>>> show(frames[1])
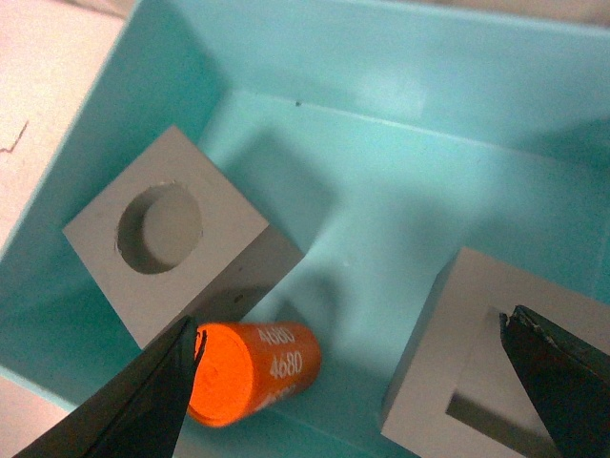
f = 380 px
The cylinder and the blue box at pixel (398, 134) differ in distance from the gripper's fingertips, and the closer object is the cylinder.
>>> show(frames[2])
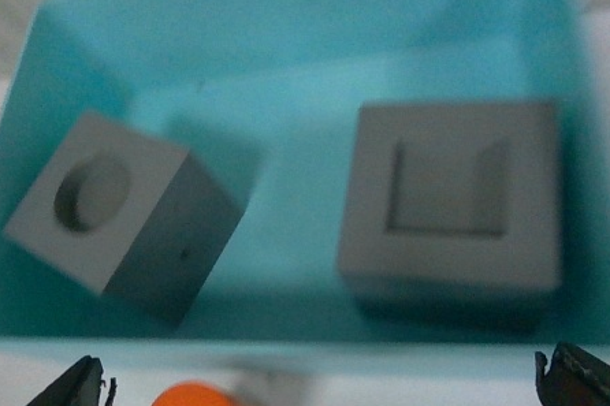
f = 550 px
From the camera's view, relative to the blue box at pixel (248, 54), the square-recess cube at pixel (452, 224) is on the right.
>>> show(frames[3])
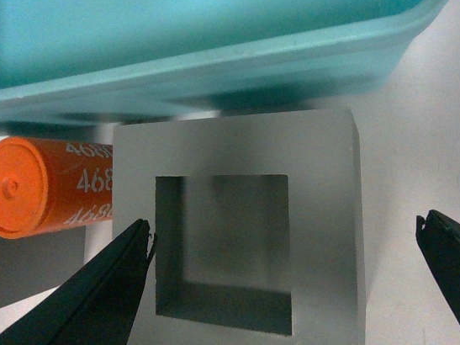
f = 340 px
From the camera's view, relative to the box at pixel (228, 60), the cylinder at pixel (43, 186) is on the left.
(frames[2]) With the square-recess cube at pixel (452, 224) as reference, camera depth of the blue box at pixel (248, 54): farther.
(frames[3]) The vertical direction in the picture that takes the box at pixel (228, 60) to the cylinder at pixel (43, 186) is down.
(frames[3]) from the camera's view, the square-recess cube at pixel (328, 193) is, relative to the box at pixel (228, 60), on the right.
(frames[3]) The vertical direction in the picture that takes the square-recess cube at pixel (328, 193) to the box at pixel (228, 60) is up.
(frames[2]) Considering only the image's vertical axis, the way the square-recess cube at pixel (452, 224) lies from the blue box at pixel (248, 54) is down.
